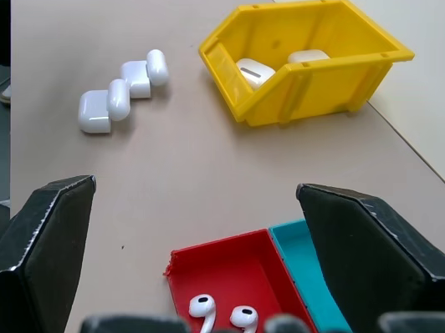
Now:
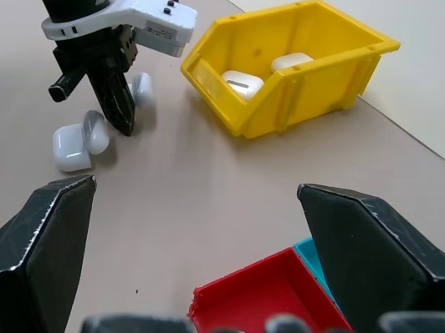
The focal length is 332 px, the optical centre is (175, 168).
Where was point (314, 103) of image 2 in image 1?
[320, 101]
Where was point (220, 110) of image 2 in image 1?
[228, 95]
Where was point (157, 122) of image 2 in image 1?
[170, 99]
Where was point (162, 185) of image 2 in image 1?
[162, 158]
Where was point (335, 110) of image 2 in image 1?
[342, 111]
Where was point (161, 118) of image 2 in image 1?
[172, 95]
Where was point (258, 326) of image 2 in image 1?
[226, 293]
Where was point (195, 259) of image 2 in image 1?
[180, 228]
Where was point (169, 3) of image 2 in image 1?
moved
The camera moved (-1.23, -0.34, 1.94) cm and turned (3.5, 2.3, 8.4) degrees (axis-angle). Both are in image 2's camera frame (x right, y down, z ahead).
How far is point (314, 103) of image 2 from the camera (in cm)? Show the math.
Match in image 1: (320, 101)
Lens distortion: small
Without the rotation = (320, 101) rotated by (-3.5, -2.3, -8.4) degrees = (293, 104)
Parallax in x = 293 - 314 = -21 px
Pixels from centre = 293 - 175 = 118 px
Depth = (focal length * move right - pixels from centre * move ahead) / parallax = (332 * (-1.23) - 118 * 1.94) / (-21) = (-408.36 - 228.92) / (-21) = -637.28 / (-21) = 30.3 cm
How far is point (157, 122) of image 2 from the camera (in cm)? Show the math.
Match in image 1: (170, 99)
Lens distortion: small
Without the rotation = (170, 99) rotated by (-3.5, -2.3, -8.4) degrees = (148, 122)
Parallax in x = 148 - 157 = -9 px, too small to triangulate
Depth by eye: about 33.3 cm
